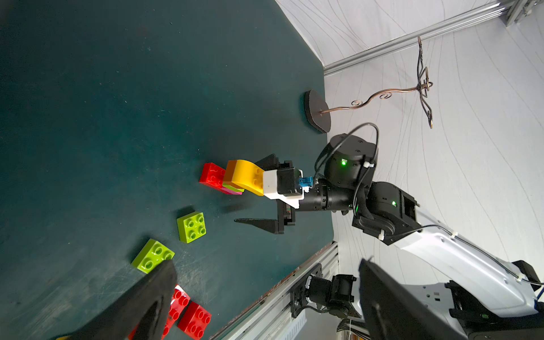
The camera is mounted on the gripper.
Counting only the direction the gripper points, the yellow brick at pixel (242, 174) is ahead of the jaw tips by 163 mm.
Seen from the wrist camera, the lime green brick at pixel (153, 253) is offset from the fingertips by 138 mm left.
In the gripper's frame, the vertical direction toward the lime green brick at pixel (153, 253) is down.
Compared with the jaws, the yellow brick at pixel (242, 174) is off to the left.
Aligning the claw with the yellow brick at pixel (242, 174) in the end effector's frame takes 36 mm left and 39 mm down.
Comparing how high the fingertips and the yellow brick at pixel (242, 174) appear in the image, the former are lower.
